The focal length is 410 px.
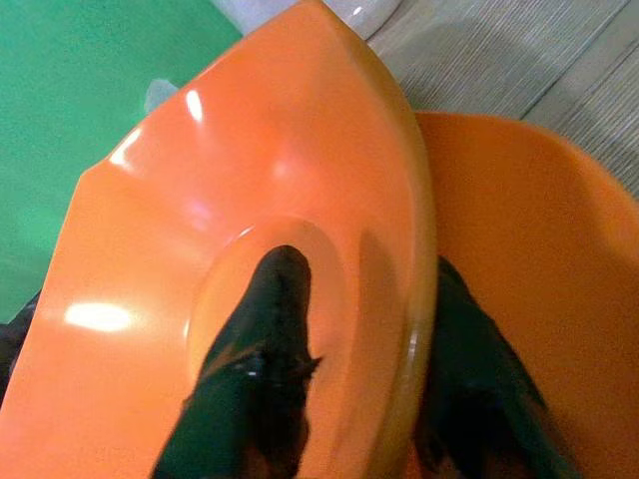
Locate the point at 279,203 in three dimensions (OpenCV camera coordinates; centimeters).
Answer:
(-1.7, -1.3, 16.7)

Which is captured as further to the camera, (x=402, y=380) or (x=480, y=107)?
(x=480, y=107)

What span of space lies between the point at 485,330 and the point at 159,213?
17.6cm

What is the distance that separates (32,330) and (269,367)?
0.600ft

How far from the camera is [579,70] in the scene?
14.0cm

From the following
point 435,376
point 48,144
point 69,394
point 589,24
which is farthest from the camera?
point 48,144

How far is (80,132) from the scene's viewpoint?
283mm

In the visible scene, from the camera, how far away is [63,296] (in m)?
0.197

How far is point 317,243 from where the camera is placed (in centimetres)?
14.4

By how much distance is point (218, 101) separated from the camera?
0.167 meters

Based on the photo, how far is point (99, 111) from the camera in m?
0.280

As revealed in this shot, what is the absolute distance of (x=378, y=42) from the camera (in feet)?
0.700

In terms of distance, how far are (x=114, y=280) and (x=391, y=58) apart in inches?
7.03

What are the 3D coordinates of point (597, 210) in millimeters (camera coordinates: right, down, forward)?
(68, -6, 98)

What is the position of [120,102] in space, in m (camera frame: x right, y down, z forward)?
(-0.138, -0.093, 0.281)

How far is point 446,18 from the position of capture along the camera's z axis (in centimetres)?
19.1

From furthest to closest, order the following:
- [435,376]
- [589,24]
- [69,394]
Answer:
1. [69,394]
2. [589,24]
3. [435,376]

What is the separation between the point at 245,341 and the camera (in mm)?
66

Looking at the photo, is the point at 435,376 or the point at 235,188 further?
the point at 235,188

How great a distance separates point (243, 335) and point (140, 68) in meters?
0.265

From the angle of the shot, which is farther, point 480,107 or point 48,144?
point 48,144

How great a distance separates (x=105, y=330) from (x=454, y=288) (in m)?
0.186

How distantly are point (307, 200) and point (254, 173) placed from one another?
3.2cm
